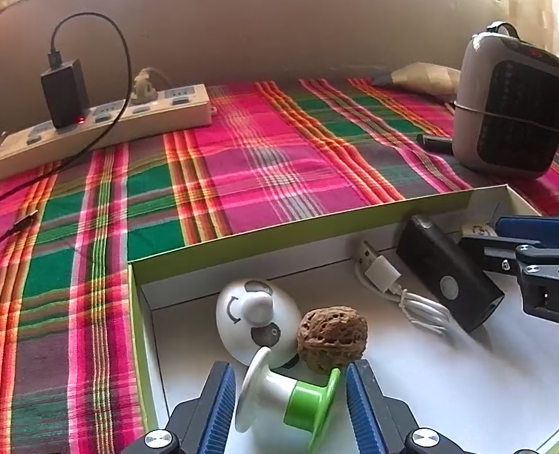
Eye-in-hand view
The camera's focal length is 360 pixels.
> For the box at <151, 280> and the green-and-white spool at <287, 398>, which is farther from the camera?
The box.
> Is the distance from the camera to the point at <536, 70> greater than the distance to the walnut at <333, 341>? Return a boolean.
True
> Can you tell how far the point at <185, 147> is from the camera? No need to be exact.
0.31 m.
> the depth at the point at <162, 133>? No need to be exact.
0.34 m.
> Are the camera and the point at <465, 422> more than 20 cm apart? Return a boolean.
False
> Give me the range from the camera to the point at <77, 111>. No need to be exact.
0.32 m.
